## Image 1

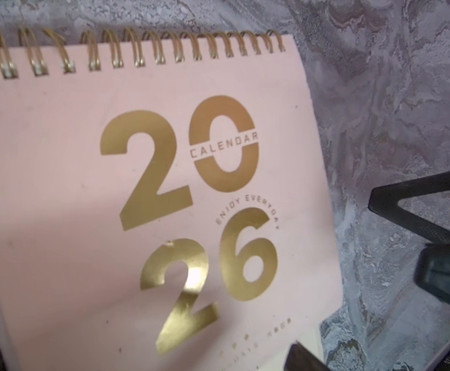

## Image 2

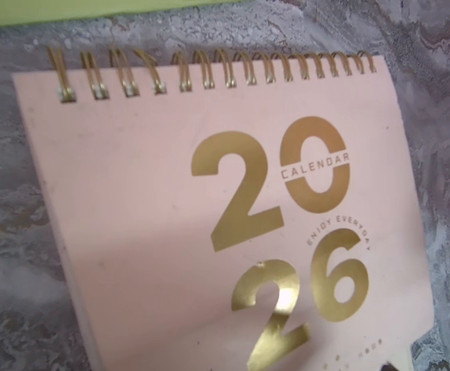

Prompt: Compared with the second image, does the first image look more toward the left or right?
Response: right

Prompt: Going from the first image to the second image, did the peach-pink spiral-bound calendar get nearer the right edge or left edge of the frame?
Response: right edge

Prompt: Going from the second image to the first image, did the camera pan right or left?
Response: right

